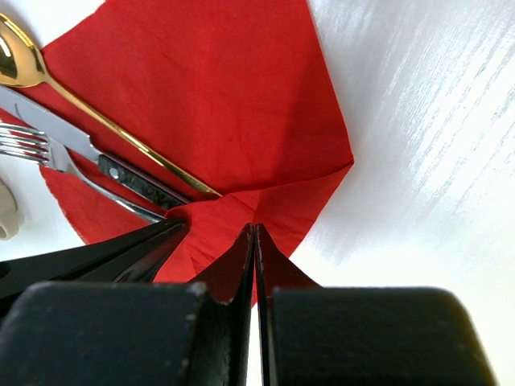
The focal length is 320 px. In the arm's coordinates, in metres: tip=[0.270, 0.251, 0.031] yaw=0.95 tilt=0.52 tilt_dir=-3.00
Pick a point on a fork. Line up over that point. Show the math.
Fork: pixel (22, 142)
Where the gripper would land: (261, 218)
Gap right in the image ≈ -0.157 m
Gap up in the image ≈ 0.020 m
Image right, in the arm's axes = (cos(yaw), sin(yaw)) = (cos(0.95), sin(0.95)) = (0.582, 0.813)
Image up, in the arm's axes = (-sin(yaw), cos(yaw)) = (-0.813, 0.582)
Move = gap right × image right + gap up × image up = -0.157 × (0.582, 0.813) + 0.020 × (-0.813, 0.582) = (-0.108, -0.116) m
New position = tip + move = (0.270, 0.251) + (-0.108, -0.116) = (0.162, 0.135) m
Length of the move = √((-0.108)² + (-0.116)²) = 0.158 m
Lined up before moving (within 0.02 m)? 0.158 ≥ 0.02, so no
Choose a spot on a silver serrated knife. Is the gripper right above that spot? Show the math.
Silver serrated knife: pixel (14, 104)
Where the gripper would land: (261, 218)
Gap right in the image ≈ -0.149 m
Gap up in the image ≈ 0.045 m
Image right, in the arm's axes = (cos(yaw), sin(yaw)) = (cos(0.95), sin(0.95)) = (0.582, 0.813)
Image up, in the arm's axes = (-sin(yaw), cos(yaw)) = (-0.813, 0.582)
Move = gap right × image right + gap up × image up = -0.149 × (0.582, 0.813) + 0.045 × (-0.813, 0.582) = (-0.123, -0.095) m
New position = tip + move = (0.270, 0.251) + (-0.123, -0.095) = (0.147, 0.156) m
Length of the move = √((-0.123)² + (-0.095)²) = 0.155 m
Lined up (within 0.02 m)? 0.155 ≥ 0.02, so no
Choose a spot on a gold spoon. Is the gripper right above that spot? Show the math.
Gold spoon: pixel (22, 63)
Where the gripper would land: (261, 218)
Gap right in the image ≈ -0.126 m
Gap up in the image ≈ 0.067 m
Image right, in the arm's axes = (cos(yaw), sin(yaw)) = (cos(0.95), sin(0.95)) = (0.582, 0.813)
Image up, in the arm's axes = (-sin(yaw), cos(yaw)) = (-0.813, 0.582)
Move = gap right × image right + gap up × image up = -0.126 × (0.582, 0.813) + 0.067 × (-0.813, 0.582) = (-0.128, -0.063) m
New position = tip + move = (0.270, 0.251) + (-0.128, -0.063) = (0.142, 0.188) m
Length of the move = √((-0.128)² + (-0.063)²) = 0.143 m
Lined up (within 0.02 m)? 0.143 ≥ 0.02, so no
